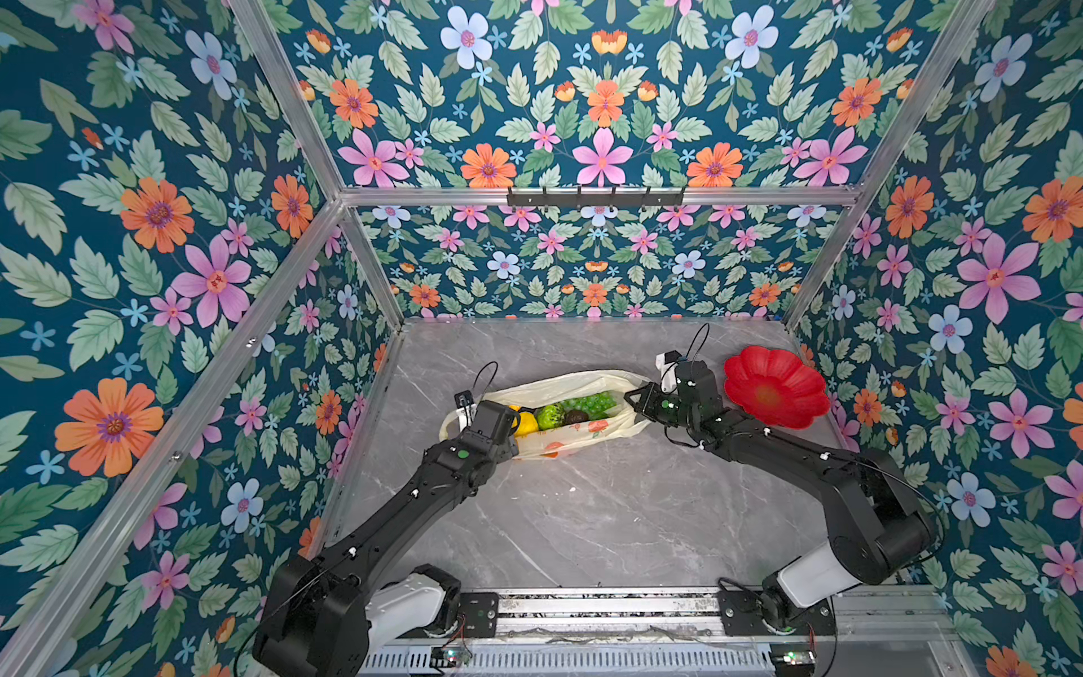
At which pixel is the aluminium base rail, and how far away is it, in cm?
(668, 633), 73.7 cm
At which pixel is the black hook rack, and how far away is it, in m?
(579, 199), 0.935 m
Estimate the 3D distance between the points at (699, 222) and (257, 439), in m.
1.045
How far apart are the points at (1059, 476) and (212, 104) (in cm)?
138.0
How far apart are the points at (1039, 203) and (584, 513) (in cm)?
90.5
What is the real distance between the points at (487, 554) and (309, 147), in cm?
90.3
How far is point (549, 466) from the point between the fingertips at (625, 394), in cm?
24.5
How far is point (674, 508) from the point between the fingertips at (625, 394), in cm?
26.5
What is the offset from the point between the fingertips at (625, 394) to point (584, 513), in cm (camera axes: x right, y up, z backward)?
-9.1, -25.2, 1.9
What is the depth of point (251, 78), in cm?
72.4
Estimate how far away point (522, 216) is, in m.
1.008
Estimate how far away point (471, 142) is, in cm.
86.6
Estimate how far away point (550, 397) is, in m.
0.900
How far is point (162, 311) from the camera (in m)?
0.573
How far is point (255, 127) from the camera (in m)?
0.733
